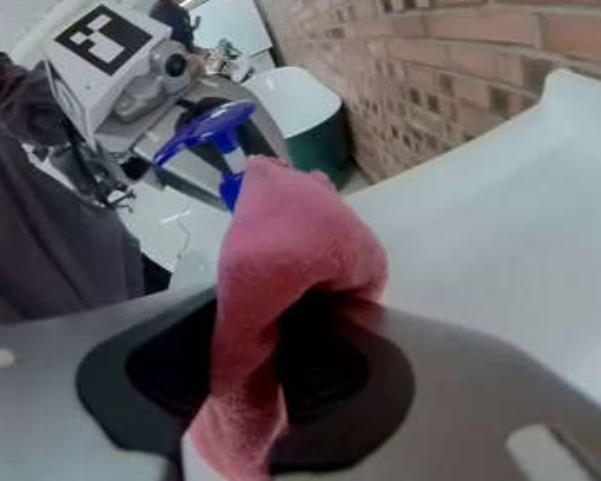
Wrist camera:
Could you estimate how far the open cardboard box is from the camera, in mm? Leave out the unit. Not in this picture
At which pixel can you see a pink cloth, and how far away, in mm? (x=287, y=243), 64 millimetres
